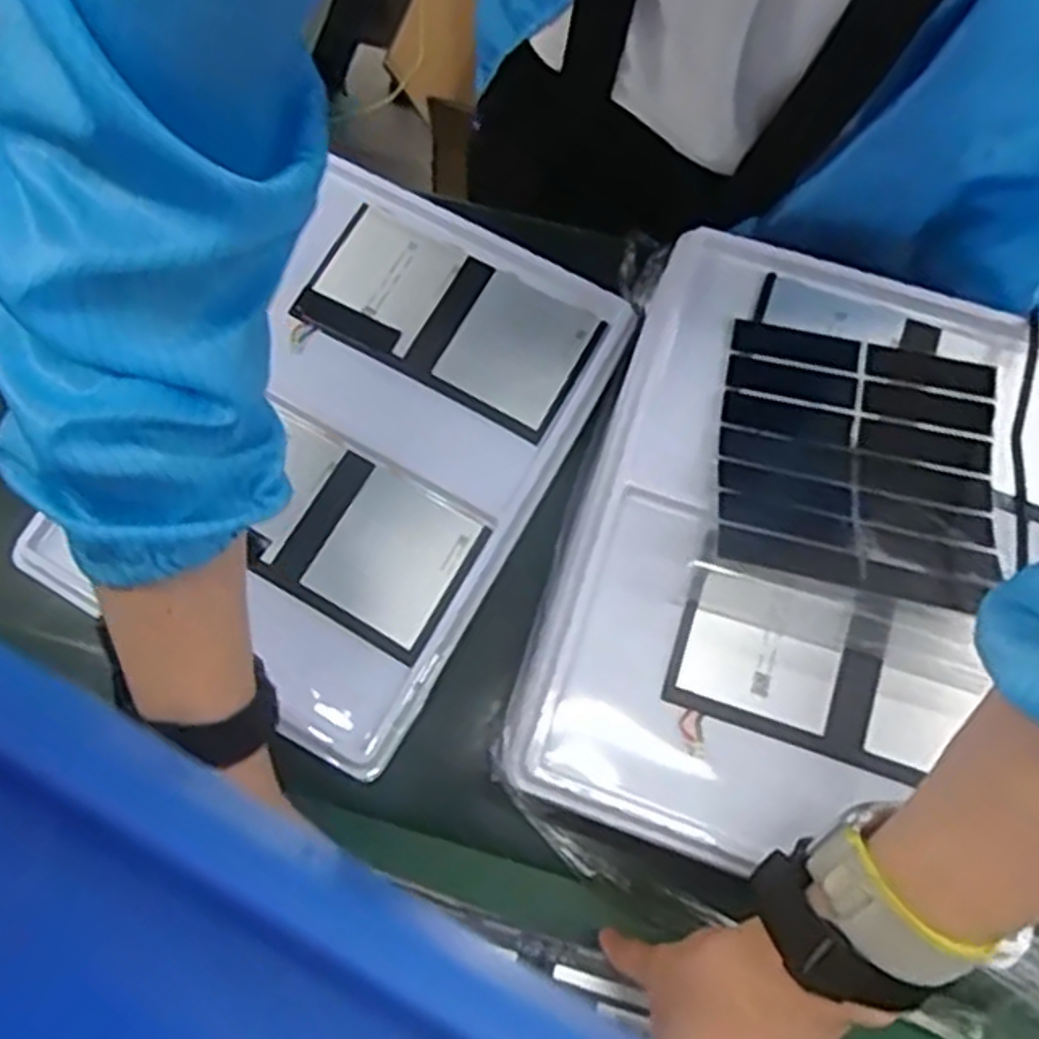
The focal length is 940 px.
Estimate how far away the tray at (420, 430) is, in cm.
55.8
